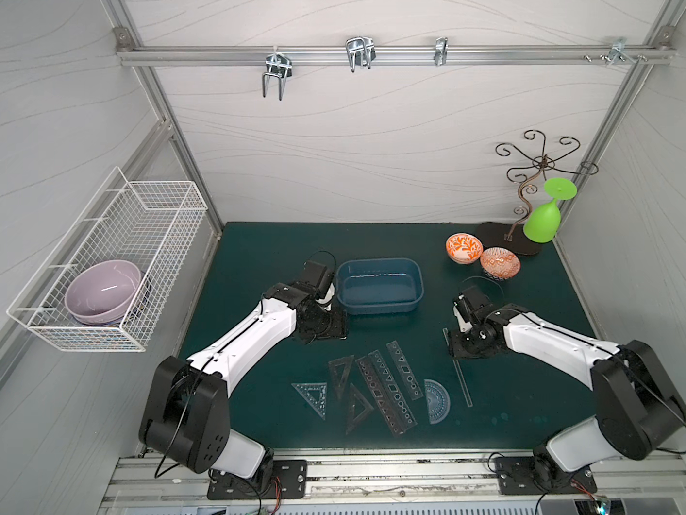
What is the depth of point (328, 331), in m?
0.769
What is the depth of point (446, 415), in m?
0.838
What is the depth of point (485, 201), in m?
1.197
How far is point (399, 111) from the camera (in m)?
0.949
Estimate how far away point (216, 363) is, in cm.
46.7
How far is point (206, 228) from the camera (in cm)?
122.2
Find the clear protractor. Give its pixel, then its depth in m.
(438, 401), 0.860 m
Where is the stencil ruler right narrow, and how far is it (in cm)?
(410, 384), 88.5 cm
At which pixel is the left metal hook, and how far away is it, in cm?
(278, 64), 79.4 cm
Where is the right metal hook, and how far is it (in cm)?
(619, 53), 77.6 cm
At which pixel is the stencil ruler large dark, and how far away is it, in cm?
(388, 393), 87.1 cm
